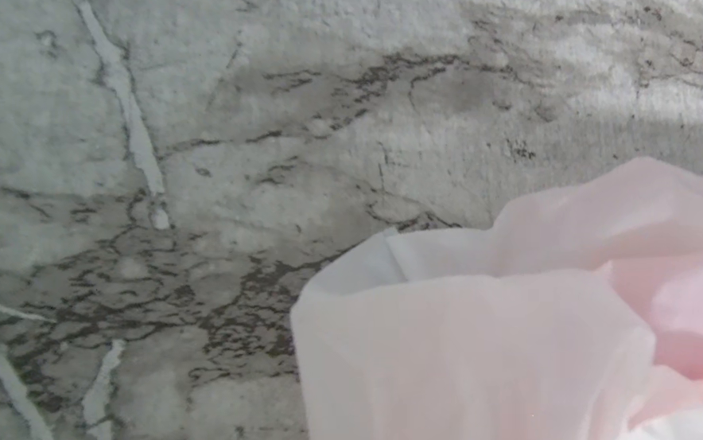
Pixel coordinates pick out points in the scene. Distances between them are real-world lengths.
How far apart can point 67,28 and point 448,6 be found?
102 mm

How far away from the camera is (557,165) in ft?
0.574

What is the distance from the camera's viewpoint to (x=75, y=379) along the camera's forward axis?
14.5 cm

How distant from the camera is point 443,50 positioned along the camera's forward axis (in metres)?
0.182

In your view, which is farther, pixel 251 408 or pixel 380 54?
pixel 380 54

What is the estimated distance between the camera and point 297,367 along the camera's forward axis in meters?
0.149

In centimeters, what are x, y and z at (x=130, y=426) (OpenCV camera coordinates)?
(-5.0, 4.7, 14.2)

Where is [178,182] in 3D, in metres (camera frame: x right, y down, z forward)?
(-0.041, -0.007, 0.161)

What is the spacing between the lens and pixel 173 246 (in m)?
0.156

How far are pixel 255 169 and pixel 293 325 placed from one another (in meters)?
0.041

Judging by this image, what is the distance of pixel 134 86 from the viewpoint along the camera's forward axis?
0.549ft

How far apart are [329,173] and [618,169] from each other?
9.7 cm

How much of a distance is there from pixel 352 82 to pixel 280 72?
0.020 m

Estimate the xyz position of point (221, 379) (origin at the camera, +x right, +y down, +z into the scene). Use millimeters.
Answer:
(-31, 39, 147)

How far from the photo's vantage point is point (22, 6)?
17.0 centimetres

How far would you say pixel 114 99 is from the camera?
0.544 feet

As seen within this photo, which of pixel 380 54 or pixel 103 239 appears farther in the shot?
pixel 380 54

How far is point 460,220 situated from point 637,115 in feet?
0.267

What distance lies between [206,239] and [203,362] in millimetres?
30

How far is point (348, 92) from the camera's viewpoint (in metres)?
0.174
